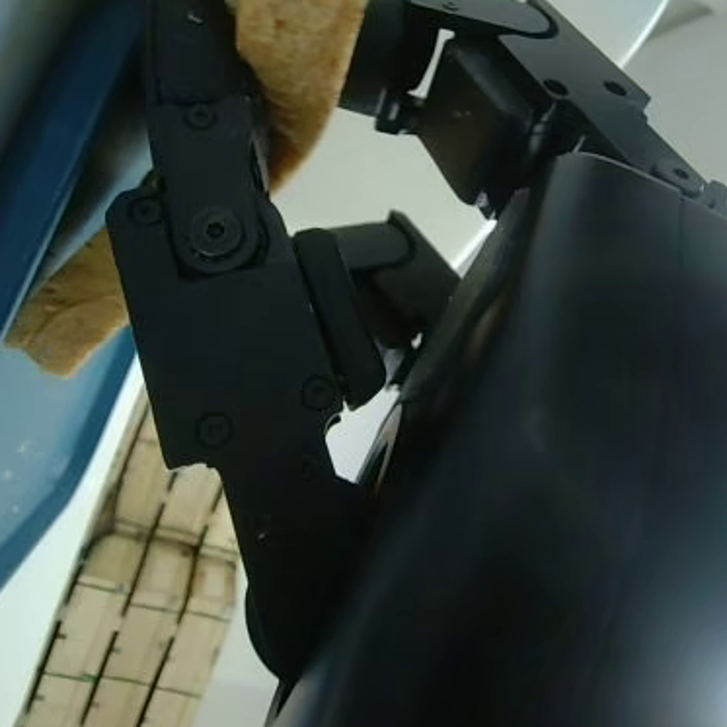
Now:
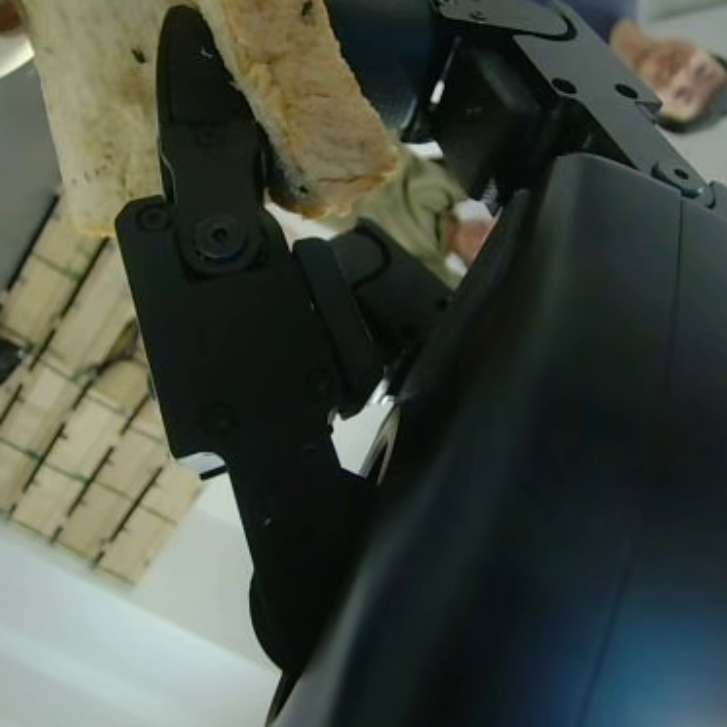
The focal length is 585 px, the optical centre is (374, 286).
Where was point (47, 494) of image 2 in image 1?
[54, 706]
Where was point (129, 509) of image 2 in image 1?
[147, 696]
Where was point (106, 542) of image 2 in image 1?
out of view
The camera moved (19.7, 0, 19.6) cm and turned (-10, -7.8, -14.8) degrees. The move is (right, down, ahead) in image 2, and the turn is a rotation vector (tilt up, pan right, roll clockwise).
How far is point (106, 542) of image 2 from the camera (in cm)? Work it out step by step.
Same point in image 1: out of view, so can't triangulate
Depth by eye: about 330.0 cm
